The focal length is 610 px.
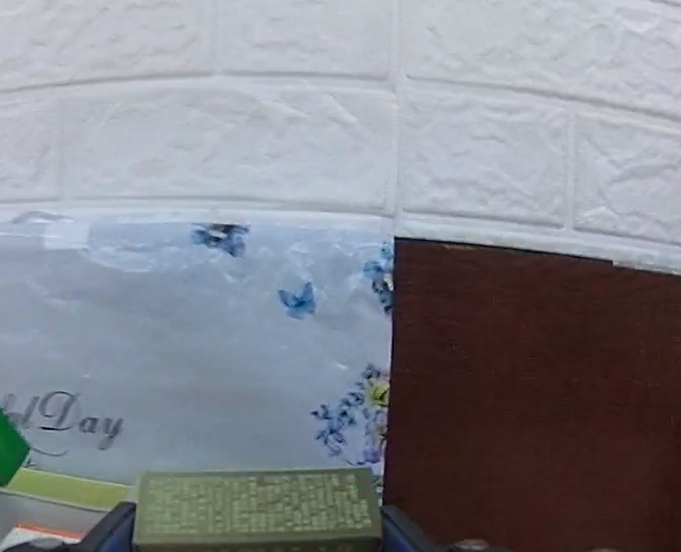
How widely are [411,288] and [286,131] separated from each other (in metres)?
0.11

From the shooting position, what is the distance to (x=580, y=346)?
1.036 ft

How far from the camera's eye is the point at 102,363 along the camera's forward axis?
1.079ft

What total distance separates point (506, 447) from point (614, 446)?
0.220 ft

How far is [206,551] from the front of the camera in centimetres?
11.3

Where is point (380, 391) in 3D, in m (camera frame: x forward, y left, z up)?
(0.323, -0.022, -0.061)

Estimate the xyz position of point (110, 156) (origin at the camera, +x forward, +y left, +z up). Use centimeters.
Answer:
(34.4, 13.4, 7.5)

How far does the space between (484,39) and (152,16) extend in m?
0.19

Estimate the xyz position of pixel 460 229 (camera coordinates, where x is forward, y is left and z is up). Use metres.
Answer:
(0.337, -0.067, 0.027)

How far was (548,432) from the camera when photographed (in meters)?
0.32

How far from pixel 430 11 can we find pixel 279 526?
0.983 feet

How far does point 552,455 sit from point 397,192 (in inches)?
6.67

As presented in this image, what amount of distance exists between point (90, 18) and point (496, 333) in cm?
30.3

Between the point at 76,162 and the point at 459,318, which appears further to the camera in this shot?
the point at 76,162

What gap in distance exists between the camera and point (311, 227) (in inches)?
12.89

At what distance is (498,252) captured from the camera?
1.039 ft

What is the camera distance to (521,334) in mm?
317

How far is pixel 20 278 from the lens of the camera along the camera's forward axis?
0.33 meters

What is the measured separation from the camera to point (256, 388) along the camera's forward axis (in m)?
0.33
